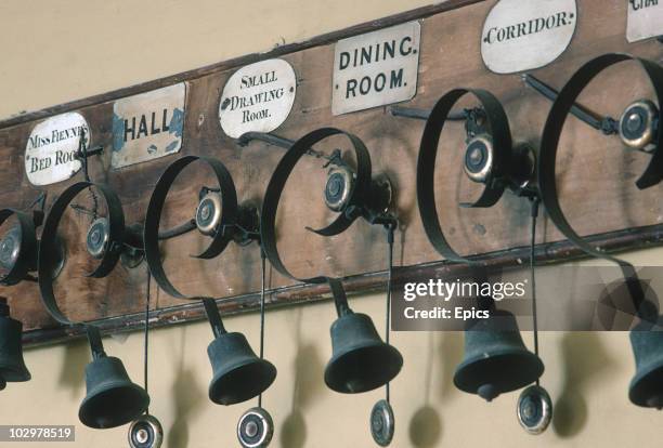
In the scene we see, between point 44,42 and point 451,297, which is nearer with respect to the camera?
point 451,297

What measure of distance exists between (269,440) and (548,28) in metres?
0.77

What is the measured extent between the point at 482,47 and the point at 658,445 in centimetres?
69

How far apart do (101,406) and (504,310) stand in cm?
71

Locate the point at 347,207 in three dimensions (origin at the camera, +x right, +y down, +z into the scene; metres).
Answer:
(0.02, -0.03, 2.42)

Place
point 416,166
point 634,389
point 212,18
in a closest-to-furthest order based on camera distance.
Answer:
point 634,389, point 416,166, point 212,18

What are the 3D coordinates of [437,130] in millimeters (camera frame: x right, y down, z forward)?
(158, -140, 2363)

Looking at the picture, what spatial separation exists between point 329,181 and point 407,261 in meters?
0.17

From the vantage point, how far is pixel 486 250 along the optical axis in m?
2.37

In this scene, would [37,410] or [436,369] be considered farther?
[37,410]

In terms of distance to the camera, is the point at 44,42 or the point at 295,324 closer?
the point at 295,324

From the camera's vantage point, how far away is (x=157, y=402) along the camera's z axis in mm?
2709

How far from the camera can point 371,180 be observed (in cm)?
245

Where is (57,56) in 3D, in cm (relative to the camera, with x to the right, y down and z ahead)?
(-54, -33, 313)

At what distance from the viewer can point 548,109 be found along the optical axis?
7.75 ft

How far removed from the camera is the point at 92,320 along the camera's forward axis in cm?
280

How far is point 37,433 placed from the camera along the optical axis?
2.84 m

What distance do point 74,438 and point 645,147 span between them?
47.0 inches

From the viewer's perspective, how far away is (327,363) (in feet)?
7.85

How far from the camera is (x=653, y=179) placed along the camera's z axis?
213 centimetres

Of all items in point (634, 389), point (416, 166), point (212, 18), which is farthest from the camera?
point (212, 18)

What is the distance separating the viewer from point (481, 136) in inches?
90.6

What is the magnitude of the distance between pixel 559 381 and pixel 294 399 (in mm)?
480
